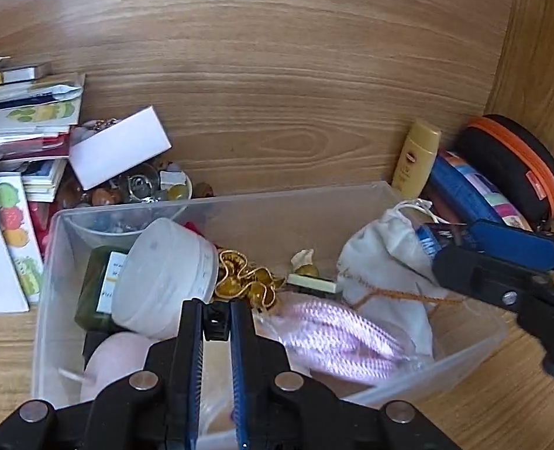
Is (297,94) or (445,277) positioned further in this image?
(297,94)

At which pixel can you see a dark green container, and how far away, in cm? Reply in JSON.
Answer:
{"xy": [102, 289], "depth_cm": 19.5}

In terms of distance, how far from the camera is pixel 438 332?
0.786 ft

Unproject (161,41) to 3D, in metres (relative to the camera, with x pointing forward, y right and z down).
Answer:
(0.256, -0.090, -0.151)

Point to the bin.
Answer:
(470, 346)

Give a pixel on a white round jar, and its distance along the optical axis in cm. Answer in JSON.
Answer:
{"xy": [162, 274], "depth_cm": 16.7}

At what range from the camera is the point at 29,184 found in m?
0.183

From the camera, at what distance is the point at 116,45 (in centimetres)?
24.4

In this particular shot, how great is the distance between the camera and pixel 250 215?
258mm

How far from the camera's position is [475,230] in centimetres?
17.6

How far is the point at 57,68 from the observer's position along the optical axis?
0.233 metres

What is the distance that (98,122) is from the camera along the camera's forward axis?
0.245 metres

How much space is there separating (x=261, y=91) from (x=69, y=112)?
0.597ft

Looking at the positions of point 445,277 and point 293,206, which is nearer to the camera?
point 445,277

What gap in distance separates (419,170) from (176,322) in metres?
0.325

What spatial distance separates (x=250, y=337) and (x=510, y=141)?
0.393 m

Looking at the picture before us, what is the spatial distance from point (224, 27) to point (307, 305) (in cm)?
23.7

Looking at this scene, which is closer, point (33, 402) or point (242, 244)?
point (33, 402)

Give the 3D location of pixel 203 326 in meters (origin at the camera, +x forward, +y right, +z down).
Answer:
(0.114, -0.024, 0.034)

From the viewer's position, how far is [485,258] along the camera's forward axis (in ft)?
0.419
